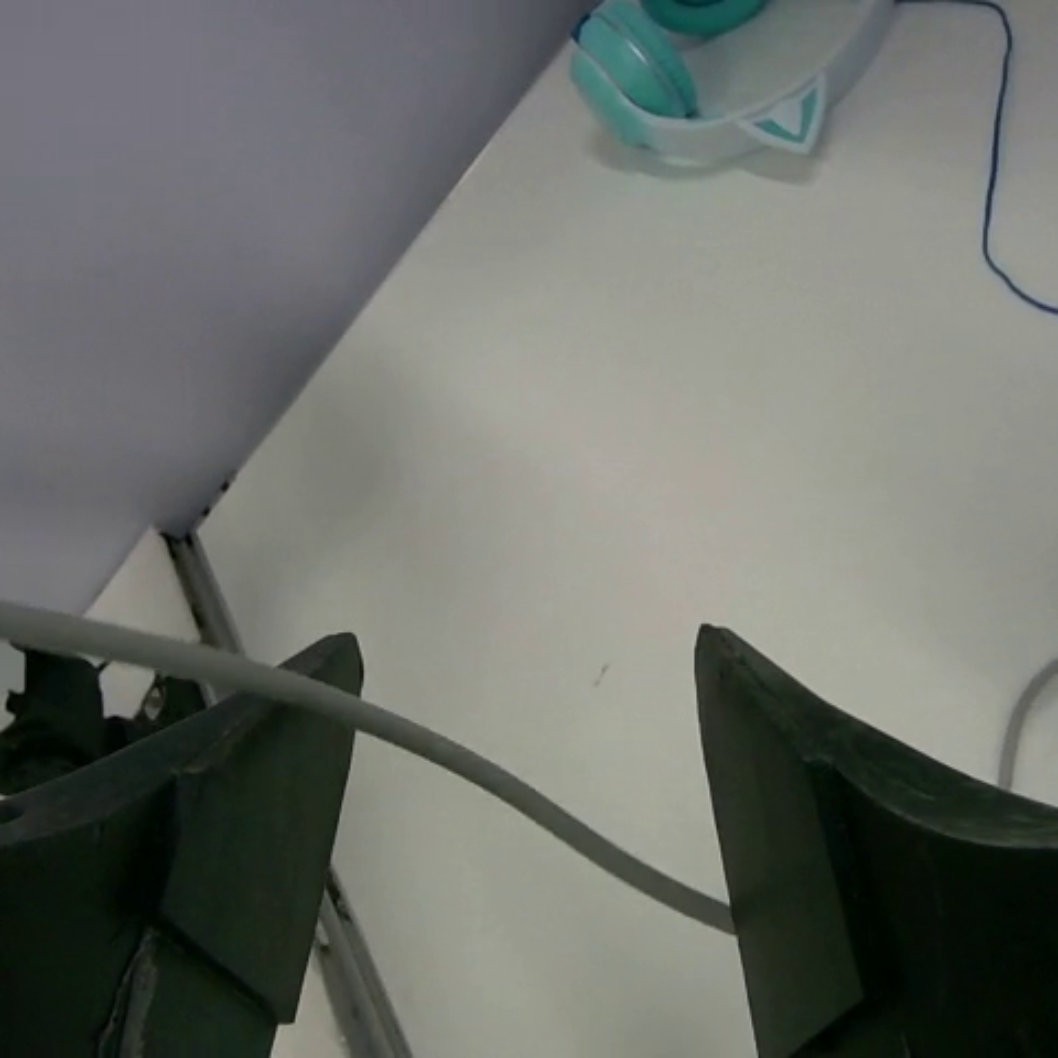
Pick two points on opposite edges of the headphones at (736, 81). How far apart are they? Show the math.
Actual size ≈ 16.7 cm
Endpoints: (574, 81), (854, 81)
Size in pixels = 854 − 574 = 280 px
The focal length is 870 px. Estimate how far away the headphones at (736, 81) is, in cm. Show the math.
Depth = focal length × actual size ÷ size in pixels = 870 × 16.7 ÷ 280 = 51.9 cm
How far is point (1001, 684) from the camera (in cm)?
30.9
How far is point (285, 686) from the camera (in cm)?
11.2
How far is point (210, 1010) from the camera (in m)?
0.09
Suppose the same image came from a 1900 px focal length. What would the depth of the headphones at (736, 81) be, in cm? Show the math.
Depth = focal length × actual size ÷ size in pixels = 1900 × 16.7 ÷ 280 = 113.3 cm
